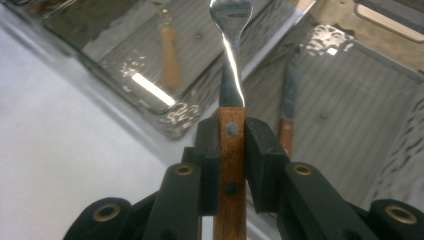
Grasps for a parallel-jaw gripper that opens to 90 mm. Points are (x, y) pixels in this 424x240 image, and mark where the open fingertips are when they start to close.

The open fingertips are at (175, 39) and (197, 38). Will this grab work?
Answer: No

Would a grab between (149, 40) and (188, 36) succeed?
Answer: Yes

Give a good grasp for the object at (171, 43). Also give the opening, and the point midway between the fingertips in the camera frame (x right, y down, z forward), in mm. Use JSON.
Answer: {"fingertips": [[150, 47], [189, 45]], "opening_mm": 50, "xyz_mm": [-52, -93, 275]}

